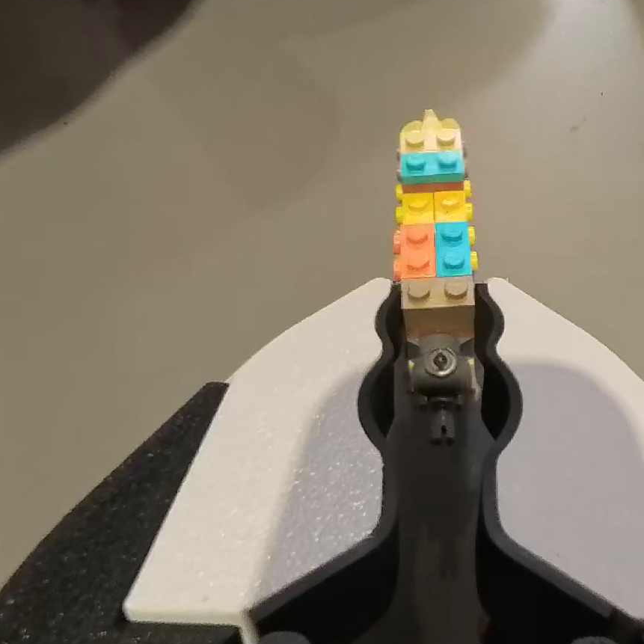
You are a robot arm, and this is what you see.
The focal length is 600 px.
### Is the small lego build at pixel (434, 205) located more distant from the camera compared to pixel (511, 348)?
Yes.

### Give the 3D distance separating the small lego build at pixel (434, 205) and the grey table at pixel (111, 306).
Close to 11.5 cm.

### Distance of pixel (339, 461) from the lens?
The camera is 8.2 cm from pixel (339, 461).

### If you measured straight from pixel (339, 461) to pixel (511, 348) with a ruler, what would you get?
~3.7 cm

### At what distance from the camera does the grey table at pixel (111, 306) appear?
Close to 21.1 cm.

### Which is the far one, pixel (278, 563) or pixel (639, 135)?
That would be pixel (639, 135).

